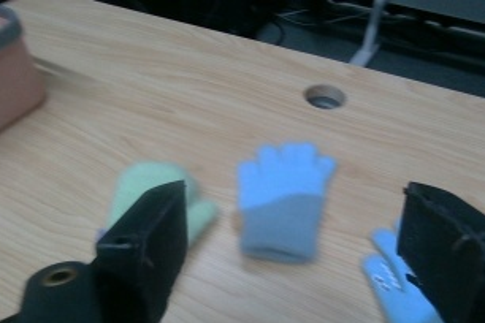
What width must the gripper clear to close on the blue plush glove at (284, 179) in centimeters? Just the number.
7.2
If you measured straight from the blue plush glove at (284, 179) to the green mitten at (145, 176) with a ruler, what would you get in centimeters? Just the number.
11.8
